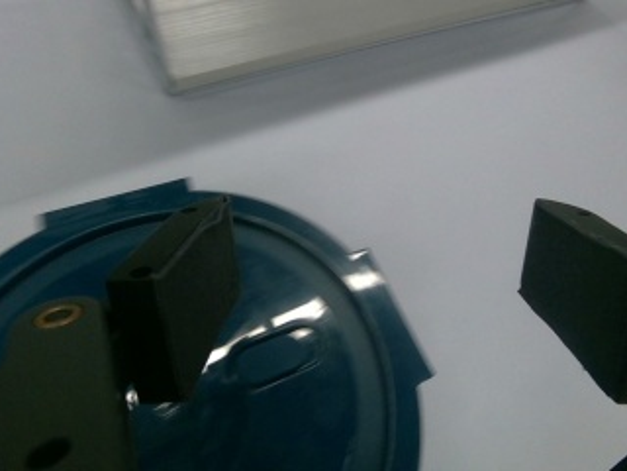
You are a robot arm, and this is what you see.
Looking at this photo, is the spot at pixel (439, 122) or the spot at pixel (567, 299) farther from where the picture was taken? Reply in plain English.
Checking the spot at pixel (439, 122) against the spot at pixel (567, 299), the farther from the camera turns out to be the spot at pixel (439, 122).
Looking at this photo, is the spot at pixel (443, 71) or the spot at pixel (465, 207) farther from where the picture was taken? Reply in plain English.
Checking the spot at pixel (443, 71) against the spot at pixel (465, 207), the farther from the camera turns out to be the spot at pixel (443, 71).
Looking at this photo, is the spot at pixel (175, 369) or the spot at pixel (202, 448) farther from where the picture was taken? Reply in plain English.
Checking the spot at pixel (175, 369) against the spot at pixel (202, 448), the farther from the camera turns out to be the spot at pixel (202, 448).
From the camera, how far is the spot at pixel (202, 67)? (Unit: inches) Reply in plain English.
From the lens, the spot at pixel (202, 67) is about 10.8 inches away.
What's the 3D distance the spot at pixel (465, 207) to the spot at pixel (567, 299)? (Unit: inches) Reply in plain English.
The estimated distance from the spot at pixel (567, 299) to the spot at pixel (465, 207) is 6.7 inches.
